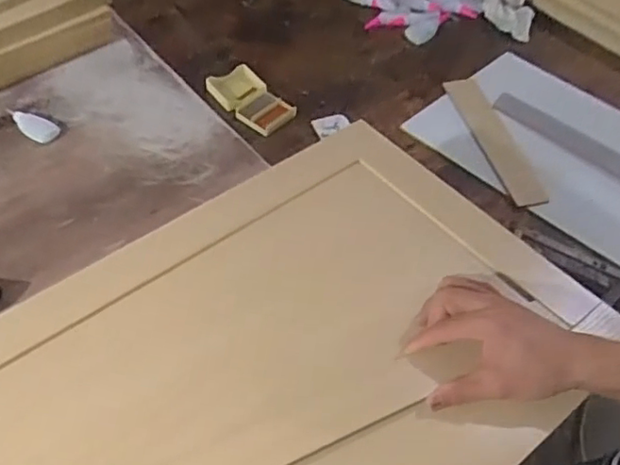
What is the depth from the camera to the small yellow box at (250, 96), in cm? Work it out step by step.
Edges: (208, 76), (274, 132)
True span across the line of sight ≈ 13.8 cm
Apparent span = √((274 − 208)² + (132 − 76)²) = 87 px
Focal length ≈ 590 px
Distance from the camera = focal length × true span / apparent span = 590 × 13.8 / 87 = 93.6 cm
